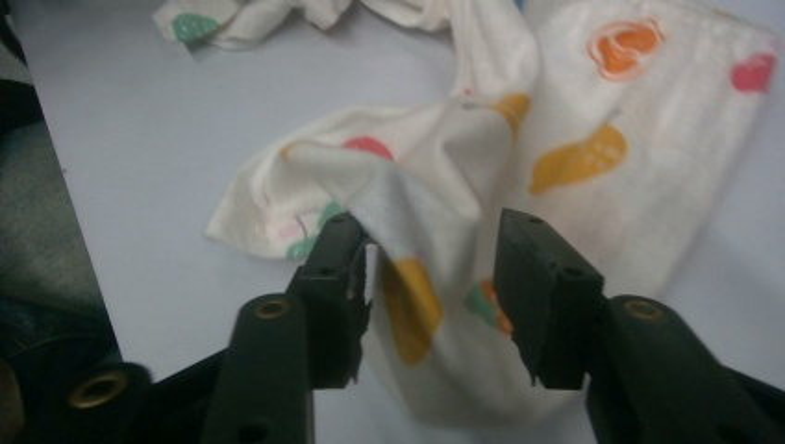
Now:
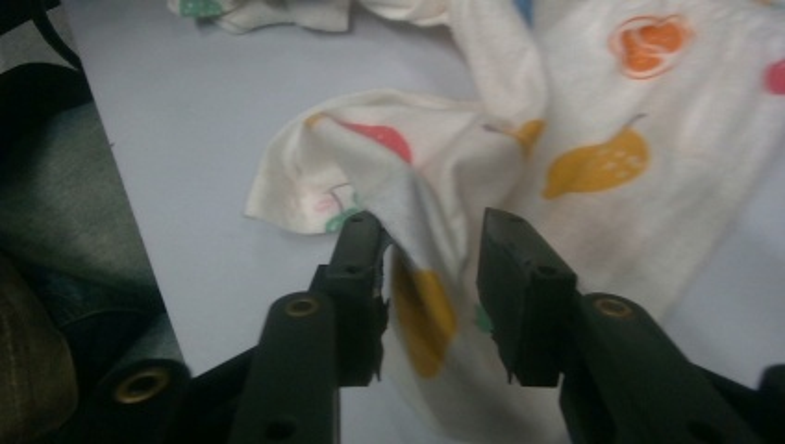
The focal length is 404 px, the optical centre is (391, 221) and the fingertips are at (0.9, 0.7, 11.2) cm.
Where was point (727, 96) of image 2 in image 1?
[698, 92]
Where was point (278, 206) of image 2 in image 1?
[241, 230]
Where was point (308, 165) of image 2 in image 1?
[276, 194]
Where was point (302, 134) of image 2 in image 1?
[275, 163]
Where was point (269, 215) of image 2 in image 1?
[231, 236]
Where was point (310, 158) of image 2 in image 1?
[279, 188]
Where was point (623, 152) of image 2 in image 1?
[602, 146]
